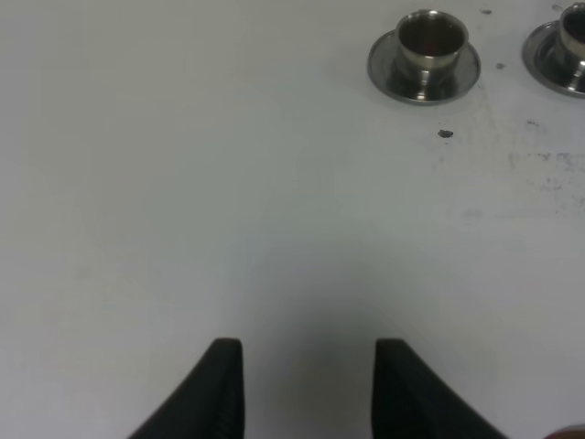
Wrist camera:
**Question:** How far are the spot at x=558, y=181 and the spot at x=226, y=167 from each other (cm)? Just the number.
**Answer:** 26.7

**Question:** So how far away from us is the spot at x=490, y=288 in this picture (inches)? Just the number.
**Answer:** 15.3

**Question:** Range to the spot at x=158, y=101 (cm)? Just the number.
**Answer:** 51.1

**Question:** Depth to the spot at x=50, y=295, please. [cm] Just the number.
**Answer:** 39.7

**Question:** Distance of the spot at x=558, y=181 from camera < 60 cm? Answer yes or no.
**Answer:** yes

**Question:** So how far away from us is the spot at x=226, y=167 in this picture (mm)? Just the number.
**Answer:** 463

